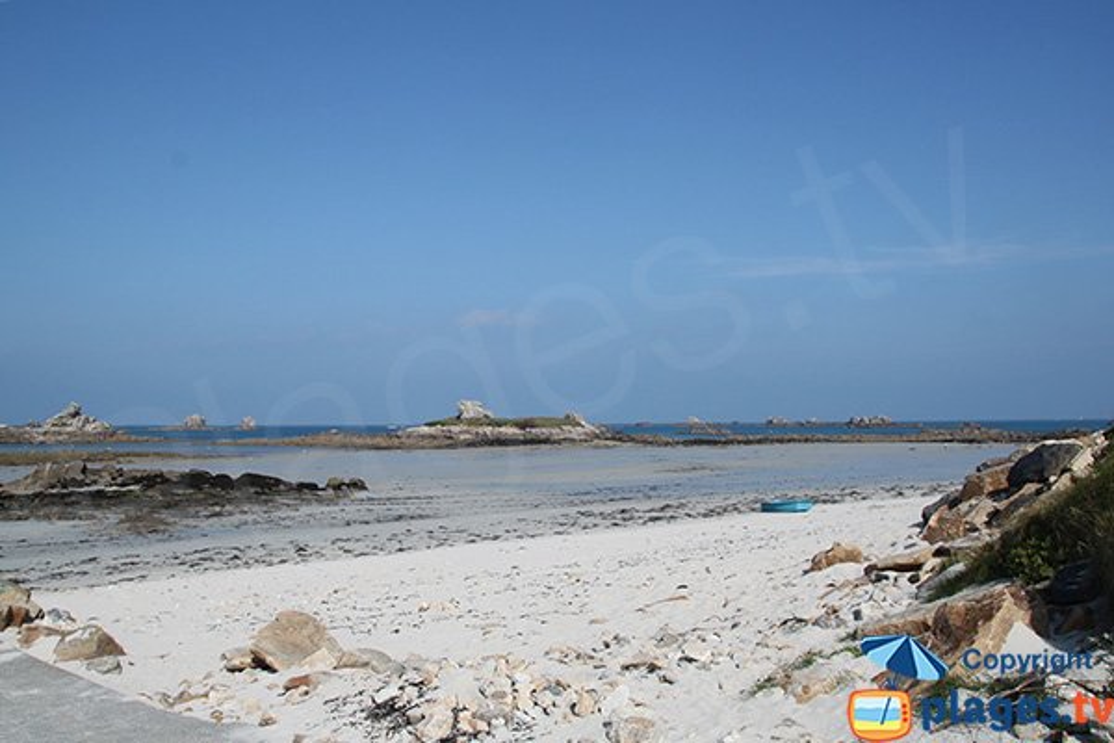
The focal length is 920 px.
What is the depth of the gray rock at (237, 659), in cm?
1036.7
